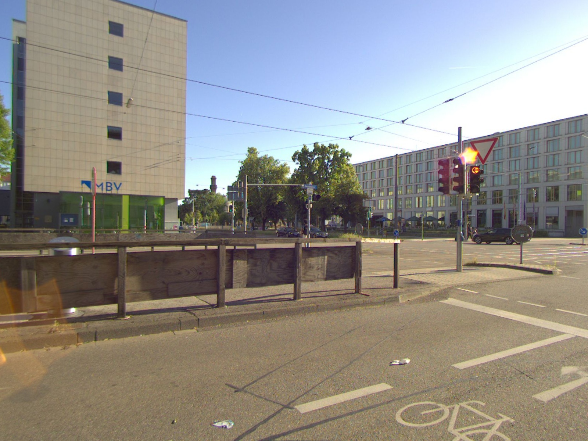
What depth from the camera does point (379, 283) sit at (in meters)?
8.17

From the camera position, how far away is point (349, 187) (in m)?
58.1

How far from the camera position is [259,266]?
6.17 m

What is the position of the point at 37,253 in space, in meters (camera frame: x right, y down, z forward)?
(-3.23, 0.40, 4.58)

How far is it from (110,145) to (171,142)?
584 cm

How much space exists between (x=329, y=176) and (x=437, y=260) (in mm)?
46610

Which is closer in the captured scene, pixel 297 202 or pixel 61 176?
pixel 61 176

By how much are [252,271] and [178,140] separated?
1420 inches

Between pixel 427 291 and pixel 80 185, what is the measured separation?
35.5 m

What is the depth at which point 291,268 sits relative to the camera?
255 inches

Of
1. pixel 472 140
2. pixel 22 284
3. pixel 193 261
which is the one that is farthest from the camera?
pixel 472 140

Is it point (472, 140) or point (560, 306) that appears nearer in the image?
point (560, 306)

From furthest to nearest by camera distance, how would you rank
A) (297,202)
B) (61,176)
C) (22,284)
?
(297,202), (61,176), (22,284)

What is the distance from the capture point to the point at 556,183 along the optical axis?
73.7 metres

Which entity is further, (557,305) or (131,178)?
(131,178)

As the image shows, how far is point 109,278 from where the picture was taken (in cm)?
500

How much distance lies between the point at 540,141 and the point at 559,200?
498 inches

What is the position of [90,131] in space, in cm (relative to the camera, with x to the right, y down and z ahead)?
(-1951, -820, 3482)

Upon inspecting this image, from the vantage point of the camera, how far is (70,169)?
34007 millimetres

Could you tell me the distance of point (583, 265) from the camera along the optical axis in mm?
13079

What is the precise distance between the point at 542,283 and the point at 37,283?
10.7 m

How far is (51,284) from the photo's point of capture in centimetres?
466

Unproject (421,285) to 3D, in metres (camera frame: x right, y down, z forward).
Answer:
(2.87, 1.41, 8.10)
